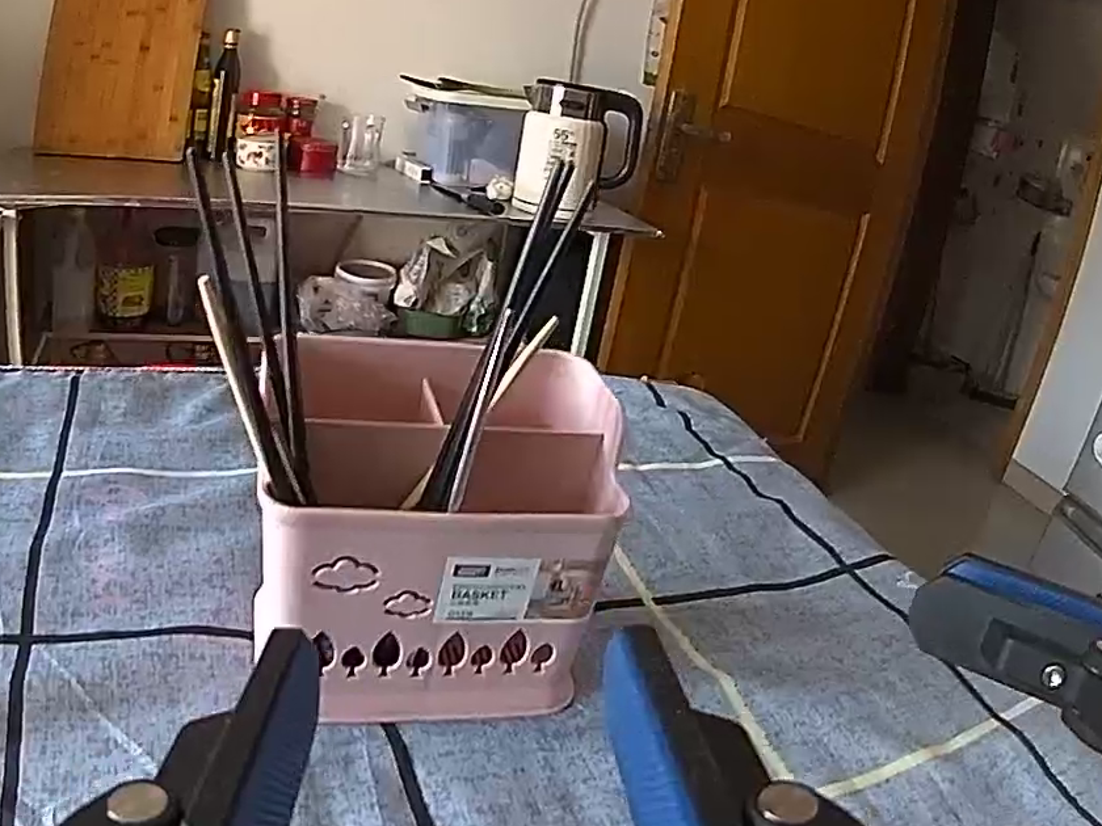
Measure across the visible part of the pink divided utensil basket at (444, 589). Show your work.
Real span ≈ 13.7 cm
Edge pixels: (262, 524), (615, 542)
Span in pixels = √((615 - 262)² + (542 - 524)²) = 353 px
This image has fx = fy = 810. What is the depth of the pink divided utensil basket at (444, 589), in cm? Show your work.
Distance = focal length · real span / span in pixels = 810 · 13.7 / 353 = 31.4 cm
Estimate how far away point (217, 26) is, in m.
1.394
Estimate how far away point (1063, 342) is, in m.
2.253
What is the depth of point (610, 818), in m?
0.302
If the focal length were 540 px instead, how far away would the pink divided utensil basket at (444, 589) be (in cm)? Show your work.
Distance = focal length · real span / span in pixels = 540 · 13.7 / 353 = 21.0 cm
